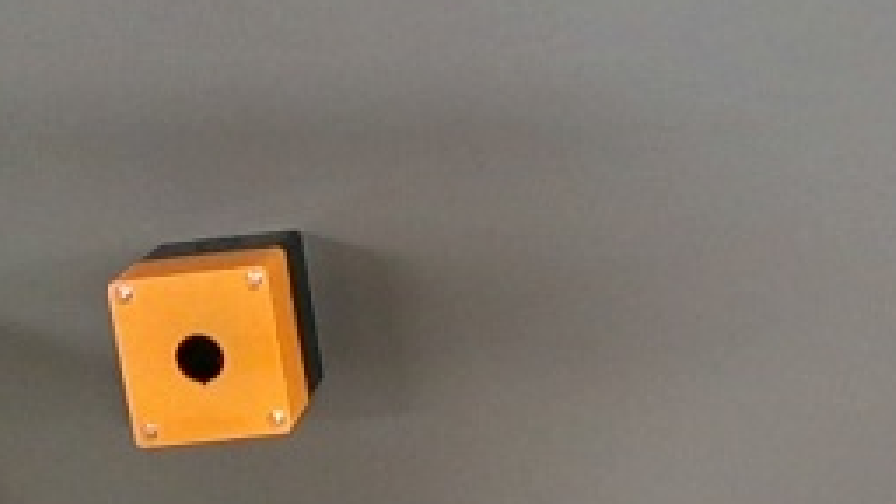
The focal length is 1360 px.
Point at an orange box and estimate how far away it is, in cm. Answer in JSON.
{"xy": [218, 362], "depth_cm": 59.7}
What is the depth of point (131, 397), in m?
0.592
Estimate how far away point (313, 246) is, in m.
0.642
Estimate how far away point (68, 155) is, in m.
0.638
